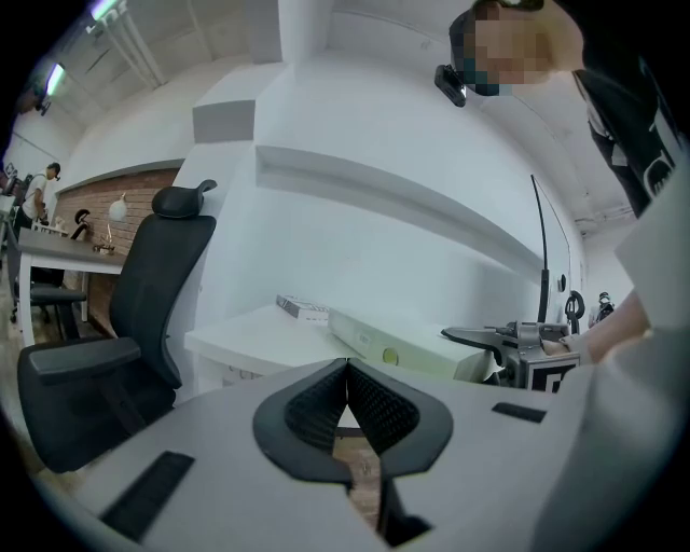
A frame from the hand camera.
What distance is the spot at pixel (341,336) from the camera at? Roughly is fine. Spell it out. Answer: twenty-nine centimetres
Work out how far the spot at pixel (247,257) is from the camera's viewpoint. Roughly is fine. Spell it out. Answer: seventy-six centimetres
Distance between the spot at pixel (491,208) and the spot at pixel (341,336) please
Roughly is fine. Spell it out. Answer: one hundred twenty-six centimetres
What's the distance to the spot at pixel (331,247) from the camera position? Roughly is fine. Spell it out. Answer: eighty-three centimetres
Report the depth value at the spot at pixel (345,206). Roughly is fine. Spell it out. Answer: eighty-five centimetres
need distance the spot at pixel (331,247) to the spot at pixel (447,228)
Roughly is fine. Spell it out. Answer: seventy-seven centimetres
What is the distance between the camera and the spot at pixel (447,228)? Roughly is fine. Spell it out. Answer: ninety-four centimetres
